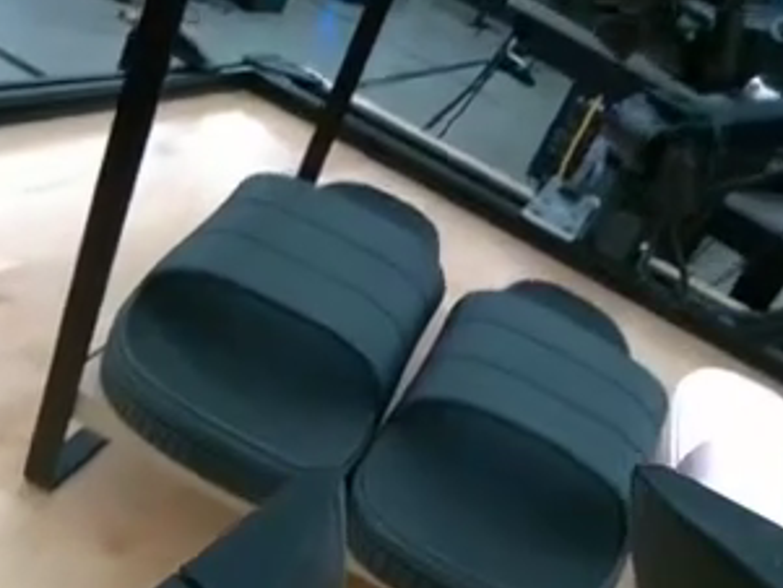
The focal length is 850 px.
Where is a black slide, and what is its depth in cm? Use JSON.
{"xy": [269, 326], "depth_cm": 28.2}
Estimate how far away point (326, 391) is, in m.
0.282
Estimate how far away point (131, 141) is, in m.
0.238
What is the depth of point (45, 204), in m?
0.452
